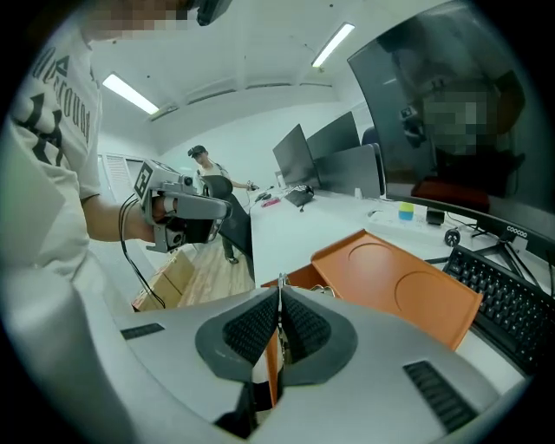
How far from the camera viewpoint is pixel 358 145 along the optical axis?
64.5 cm

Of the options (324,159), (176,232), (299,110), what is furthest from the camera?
(299,110)

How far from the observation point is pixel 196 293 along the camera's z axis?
1500mm

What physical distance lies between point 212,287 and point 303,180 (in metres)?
1.703

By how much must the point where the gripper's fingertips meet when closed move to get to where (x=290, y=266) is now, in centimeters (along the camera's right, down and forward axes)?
(3.8, 7.6, 26.7)

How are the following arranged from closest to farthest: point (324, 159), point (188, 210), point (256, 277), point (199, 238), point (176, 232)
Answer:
point (188, 210) < point (176, 232) < point (199, 238) < point (256, 277) < point (324, 159)

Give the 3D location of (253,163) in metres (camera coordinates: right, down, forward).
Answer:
(-0.593, -1.360, 2.820)

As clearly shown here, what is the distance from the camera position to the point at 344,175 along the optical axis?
2.175ft

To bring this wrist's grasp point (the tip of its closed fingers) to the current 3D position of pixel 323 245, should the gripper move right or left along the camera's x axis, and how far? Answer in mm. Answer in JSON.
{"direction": "right", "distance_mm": 148}

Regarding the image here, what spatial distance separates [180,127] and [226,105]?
4.006 ft

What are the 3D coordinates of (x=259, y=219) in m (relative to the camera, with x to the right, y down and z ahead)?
(-0.134, -0.020, 0.874)

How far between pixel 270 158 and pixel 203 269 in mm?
2713

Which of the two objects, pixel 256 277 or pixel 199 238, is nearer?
pixel 199 238

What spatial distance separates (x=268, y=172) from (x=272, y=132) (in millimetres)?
989

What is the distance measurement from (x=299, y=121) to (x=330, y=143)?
9.057 feet

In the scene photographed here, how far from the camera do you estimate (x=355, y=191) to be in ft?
2.032

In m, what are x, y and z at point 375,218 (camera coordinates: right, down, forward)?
(0.302, -0.012, 0.363)

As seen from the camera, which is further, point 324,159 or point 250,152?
point 250,152

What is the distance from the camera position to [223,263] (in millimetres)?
2034

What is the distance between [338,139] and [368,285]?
0.928 metres

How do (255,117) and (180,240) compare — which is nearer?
(180,240)

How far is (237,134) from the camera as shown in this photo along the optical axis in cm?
260.3

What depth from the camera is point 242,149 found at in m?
2.701

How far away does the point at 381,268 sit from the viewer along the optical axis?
17.1 centimetres

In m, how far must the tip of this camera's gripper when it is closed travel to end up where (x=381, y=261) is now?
0.192

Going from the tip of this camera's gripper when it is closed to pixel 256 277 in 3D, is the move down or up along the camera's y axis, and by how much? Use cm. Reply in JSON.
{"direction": "down", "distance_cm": 11.1}

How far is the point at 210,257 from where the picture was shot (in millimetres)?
2378
